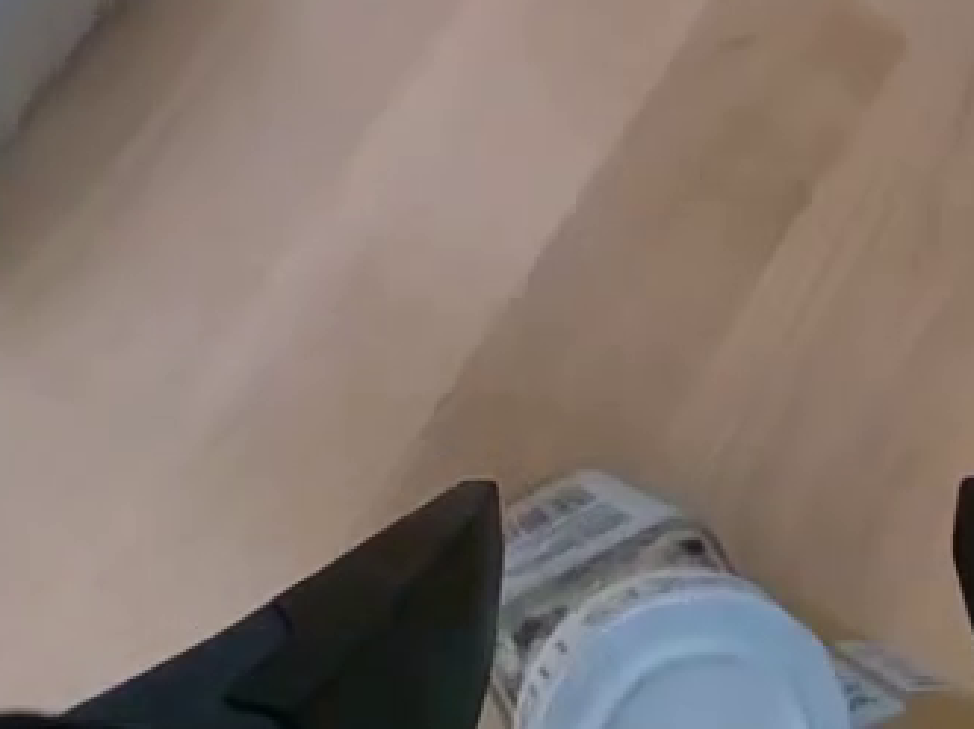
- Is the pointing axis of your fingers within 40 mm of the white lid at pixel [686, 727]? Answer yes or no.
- Yes
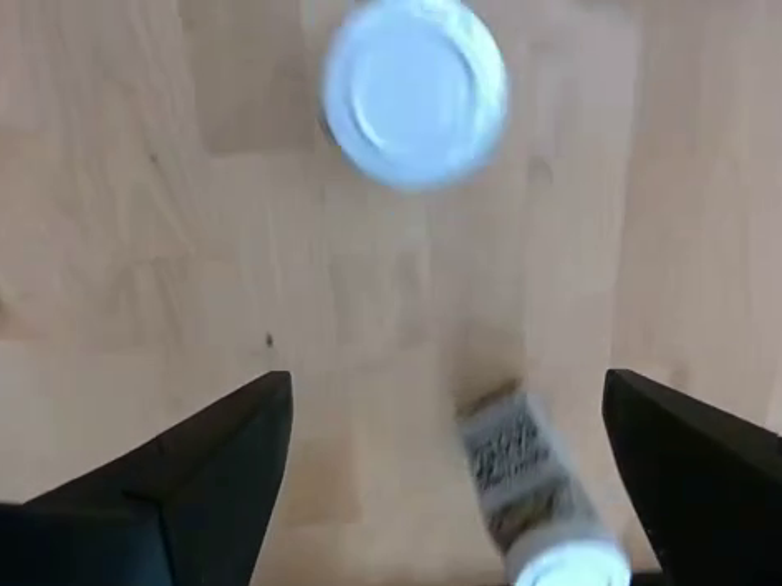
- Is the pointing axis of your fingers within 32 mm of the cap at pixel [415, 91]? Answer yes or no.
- No
